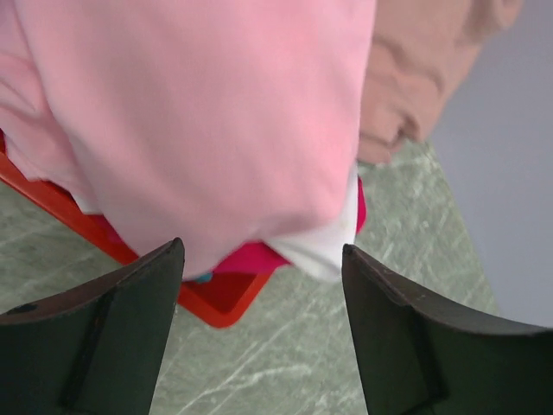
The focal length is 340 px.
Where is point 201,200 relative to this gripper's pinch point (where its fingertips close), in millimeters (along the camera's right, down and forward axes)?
(-30, -22, 16)

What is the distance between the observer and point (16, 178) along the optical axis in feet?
0.605

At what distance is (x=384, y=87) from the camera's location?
0.235m

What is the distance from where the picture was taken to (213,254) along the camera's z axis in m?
0.188

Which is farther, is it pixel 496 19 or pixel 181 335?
pixel 181 335

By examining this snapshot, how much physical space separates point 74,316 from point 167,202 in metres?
0.101

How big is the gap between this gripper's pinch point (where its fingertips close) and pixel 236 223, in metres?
0.029

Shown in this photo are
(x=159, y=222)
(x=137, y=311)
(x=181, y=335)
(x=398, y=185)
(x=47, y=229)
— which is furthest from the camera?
(x=398, y=185)

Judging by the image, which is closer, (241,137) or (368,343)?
(368,343)

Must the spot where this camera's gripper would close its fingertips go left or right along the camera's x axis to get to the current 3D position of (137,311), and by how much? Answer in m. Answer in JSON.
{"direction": "left", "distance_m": 0.036}

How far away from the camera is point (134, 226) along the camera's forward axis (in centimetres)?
18.3

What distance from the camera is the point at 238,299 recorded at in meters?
0.282

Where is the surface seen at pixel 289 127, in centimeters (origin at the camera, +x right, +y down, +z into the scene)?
(0.7, -3.9, 16.0)

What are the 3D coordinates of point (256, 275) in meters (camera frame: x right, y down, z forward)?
(-0.016, 0.056, 0.289)

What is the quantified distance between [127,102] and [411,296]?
0.135 metres

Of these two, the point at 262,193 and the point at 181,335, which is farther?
the point at 181,335

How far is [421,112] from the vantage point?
26.8 cm

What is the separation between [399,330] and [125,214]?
0.485 ft

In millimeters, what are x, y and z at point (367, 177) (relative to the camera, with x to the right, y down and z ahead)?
(128, -44, 470)

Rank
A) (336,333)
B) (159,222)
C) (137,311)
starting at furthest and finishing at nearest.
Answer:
1. (336,333)
2. (159,222)
3. (137,311)

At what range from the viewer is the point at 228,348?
375 millimetres

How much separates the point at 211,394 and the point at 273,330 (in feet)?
0.320

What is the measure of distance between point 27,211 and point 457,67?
1.343ft

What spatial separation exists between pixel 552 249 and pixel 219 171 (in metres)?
0.635

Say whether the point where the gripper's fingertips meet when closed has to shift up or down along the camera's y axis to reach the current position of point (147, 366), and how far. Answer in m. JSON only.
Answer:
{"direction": "down", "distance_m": 0.034}

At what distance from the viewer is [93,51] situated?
13.7 cm

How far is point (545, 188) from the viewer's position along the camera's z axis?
47.8cm
